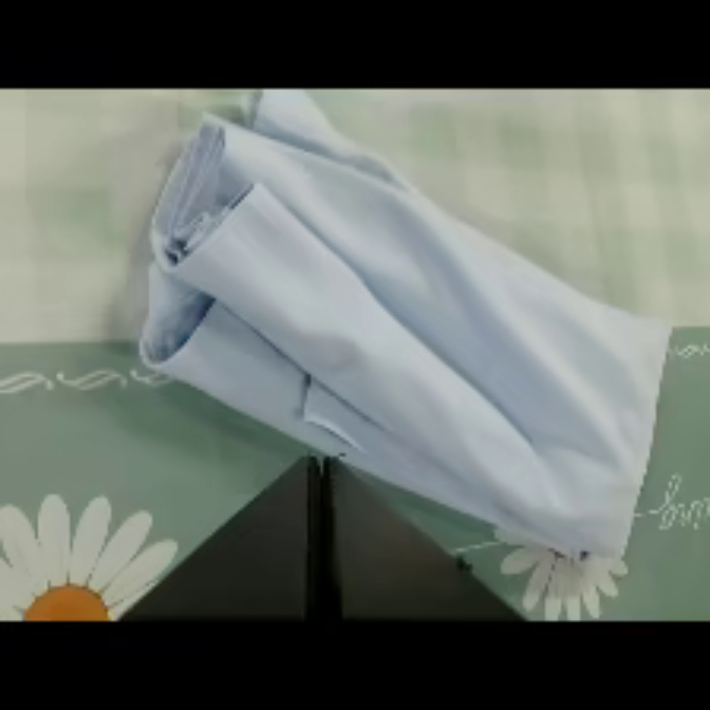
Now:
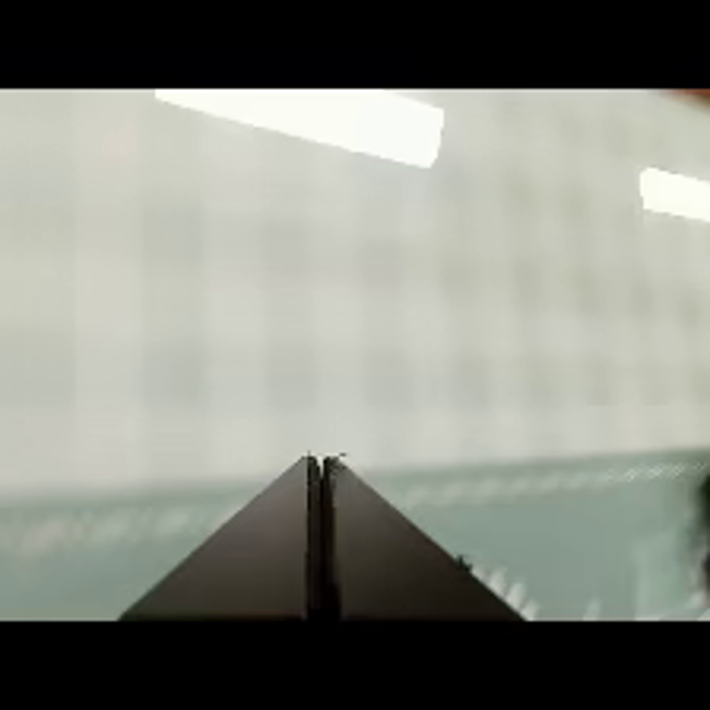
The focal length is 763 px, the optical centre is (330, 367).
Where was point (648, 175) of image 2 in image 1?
out of view
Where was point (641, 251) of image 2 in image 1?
out of view
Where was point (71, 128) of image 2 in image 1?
out of view
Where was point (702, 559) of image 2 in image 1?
out of view
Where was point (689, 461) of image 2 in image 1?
out of view
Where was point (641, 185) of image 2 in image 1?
out of view
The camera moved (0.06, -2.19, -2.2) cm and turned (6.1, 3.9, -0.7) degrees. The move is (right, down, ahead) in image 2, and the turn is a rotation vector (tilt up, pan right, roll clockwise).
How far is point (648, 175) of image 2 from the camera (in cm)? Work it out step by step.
In image 1: out of view, so can't triangulate
Estimated depth ~ 72.1 cm
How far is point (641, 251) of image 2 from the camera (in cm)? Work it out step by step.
In image 1: out of view, so can't triangulate
Estimated depth ~ 68.7 cm
